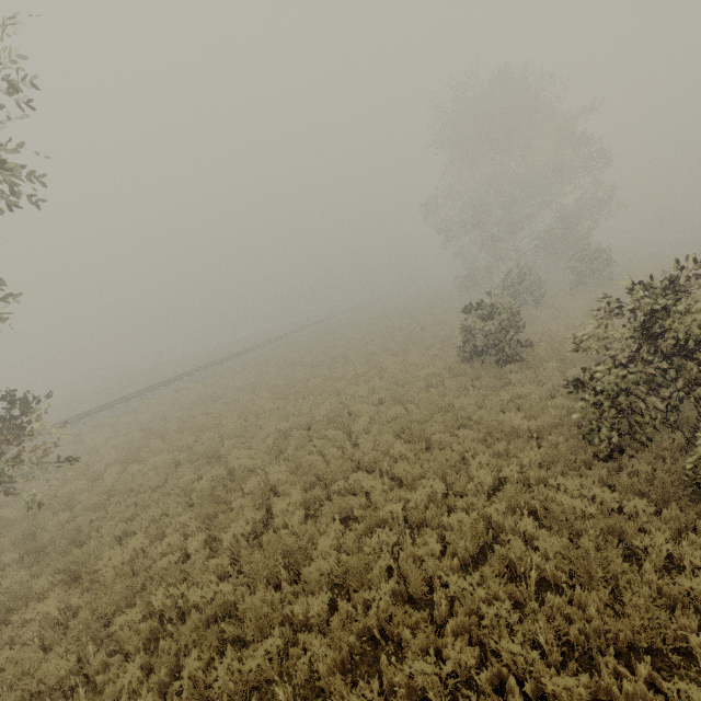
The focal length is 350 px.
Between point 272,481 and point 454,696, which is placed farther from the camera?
point 272,481

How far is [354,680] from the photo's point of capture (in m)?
4.57

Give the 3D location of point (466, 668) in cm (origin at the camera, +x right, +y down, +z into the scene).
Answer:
(142, 390, 429)

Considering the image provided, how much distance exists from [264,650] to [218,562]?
6.97 feet

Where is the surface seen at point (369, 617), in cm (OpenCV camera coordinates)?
(28, 384, 505)

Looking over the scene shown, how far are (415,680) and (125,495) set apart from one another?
1042cm

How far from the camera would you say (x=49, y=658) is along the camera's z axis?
18.5ft

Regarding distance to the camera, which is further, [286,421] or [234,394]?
[234,394]

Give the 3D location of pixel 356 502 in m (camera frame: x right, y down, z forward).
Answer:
(0.13, 3.31, 7.64)

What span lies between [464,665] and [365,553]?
2262 mm

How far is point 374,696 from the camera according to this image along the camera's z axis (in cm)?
398

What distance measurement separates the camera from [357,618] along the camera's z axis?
5074 millimetres

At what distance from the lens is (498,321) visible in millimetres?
13492

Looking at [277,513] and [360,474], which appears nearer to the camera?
[277,513]

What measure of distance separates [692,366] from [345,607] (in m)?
7.30

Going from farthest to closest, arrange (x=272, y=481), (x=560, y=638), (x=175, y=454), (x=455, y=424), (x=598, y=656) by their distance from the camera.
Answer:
(x=175, y=454), (x=455, y=424), (x=272, y=481), (x=560, y=638), (x=598, y=656)

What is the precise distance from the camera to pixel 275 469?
9625 mm

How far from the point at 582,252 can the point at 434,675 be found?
2811cm

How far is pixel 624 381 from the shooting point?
6449mm

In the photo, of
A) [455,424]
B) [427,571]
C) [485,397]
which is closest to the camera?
[427,571]

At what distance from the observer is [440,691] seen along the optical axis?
4.11m

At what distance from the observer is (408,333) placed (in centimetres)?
2505
